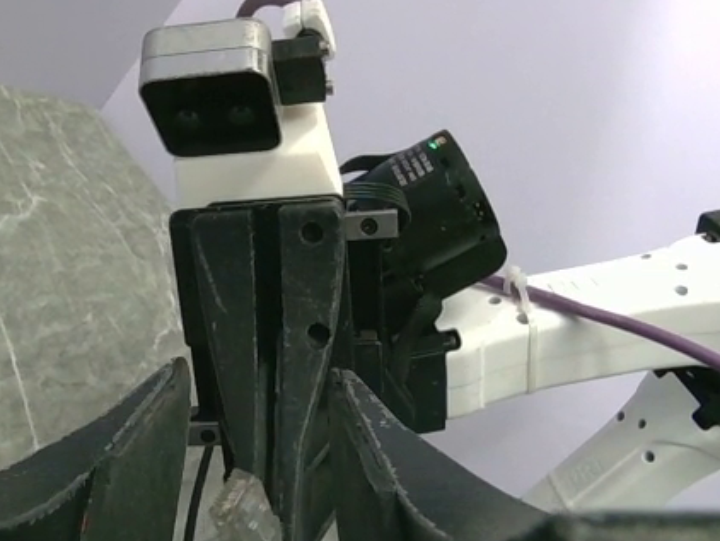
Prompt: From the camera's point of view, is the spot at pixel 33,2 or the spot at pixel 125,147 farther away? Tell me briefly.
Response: The spot at pixel 125,147 is further.

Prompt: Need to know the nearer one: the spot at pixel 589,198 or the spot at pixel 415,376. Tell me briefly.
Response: Pretty sure it's the spot at pixel 415,376.

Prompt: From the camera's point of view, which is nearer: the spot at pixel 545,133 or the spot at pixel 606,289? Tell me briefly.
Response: The spot at pixel 606,289 is the nearer one.

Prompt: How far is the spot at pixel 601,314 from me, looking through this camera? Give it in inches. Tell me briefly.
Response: Close to 14.3in.

